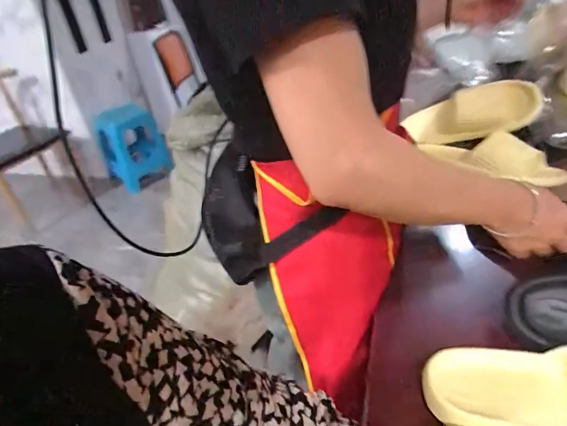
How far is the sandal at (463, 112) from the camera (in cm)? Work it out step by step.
Endpoints: (401, 125), (542, 95)
Actual span ≈ 28.8 cm
Span in the image = √((542 - 401)² + (125 - 95)²) = 144 px
Focal length ≈ 370 px
Distance from the camera = focal length × actual span / span in the image = 370 × 28.8 / 144 = 74.0 cm
